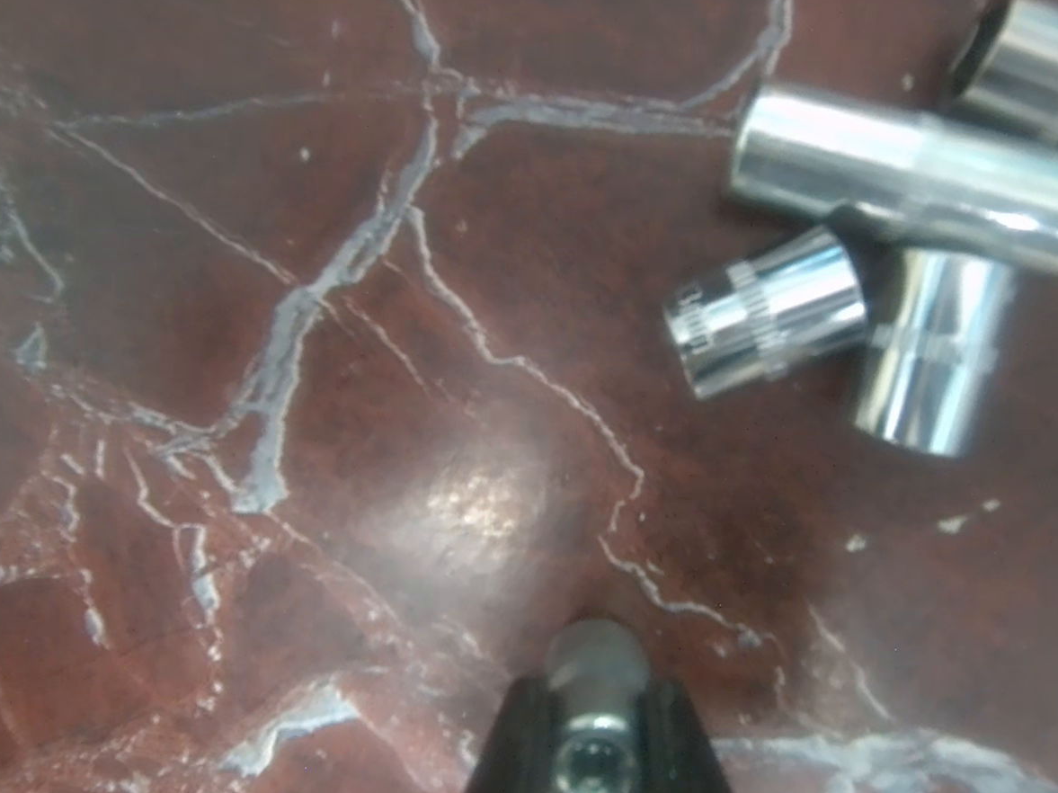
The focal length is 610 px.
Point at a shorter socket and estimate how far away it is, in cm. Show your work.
Pixel: (777, 312)
Edge pixels: (679, 354), (858, 276)
Span in the image = sqrt((858 - 679)^2 + (354 - 276)^2) = 195 px
Real span: about 2.6 cm
Distance from the camera = focal length * real span / span in the image = 610 * 2.6 / 195 = 8.1 cm
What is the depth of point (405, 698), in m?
0.115
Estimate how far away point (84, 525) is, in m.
0.119
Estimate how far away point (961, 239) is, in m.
0.081
